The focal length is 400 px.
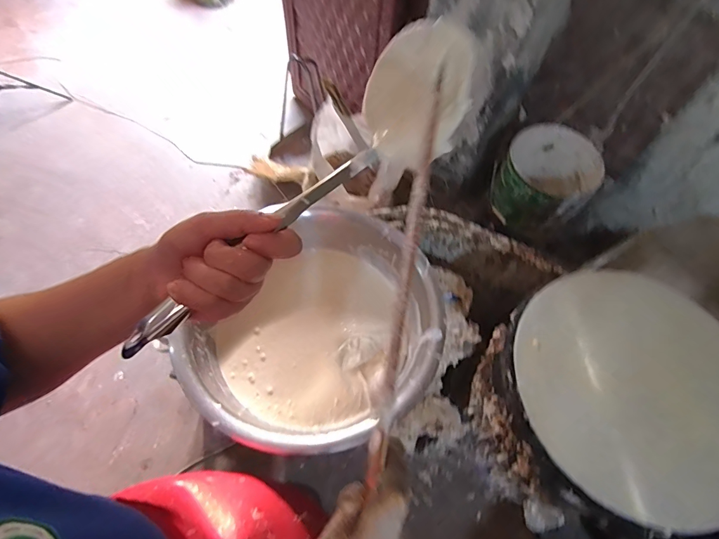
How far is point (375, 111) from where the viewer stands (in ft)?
1.166

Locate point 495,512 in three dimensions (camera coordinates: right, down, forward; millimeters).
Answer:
(460, 822, 1348)

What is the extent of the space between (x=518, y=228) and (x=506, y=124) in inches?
19.38

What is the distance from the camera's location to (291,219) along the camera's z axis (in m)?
0.301

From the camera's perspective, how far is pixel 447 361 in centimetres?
87.8

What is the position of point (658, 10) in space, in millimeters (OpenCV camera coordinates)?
(834, -722, 1112)

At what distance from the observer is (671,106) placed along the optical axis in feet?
3.984

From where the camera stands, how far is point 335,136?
134.7 cm

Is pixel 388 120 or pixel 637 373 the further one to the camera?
pixel 637 373

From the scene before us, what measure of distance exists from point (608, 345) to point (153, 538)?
64.9 cm

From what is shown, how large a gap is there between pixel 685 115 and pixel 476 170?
73.8cm

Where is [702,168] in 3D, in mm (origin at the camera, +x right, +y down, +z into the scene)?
(1109, -325, 1290)

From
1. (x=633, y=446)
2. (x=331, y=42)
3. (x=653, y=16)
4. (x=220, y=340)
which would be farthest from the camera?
(x=331, y=42)

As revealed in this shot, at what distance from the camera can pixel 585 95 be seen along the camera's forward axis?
129.6cm

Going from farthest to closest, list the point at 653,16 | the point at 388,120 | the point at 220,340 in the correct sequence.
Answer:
the point at 653,16, the point at 220,340, the point at 388,120

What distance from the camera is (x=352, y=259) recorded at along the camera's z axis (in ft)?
3.009

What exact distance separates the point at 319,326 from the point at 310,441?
27.2 cm

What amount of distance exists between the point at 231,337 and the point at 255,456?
25.31 inches

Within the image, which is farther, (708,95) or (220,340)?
(708,95)

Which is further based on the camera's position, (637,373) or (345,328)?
(345,328)

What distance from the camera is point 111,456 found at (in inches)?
52.55

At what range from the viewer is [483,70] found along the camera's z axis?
4.591 ft

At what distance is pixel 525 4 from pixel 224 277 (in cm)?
133.3
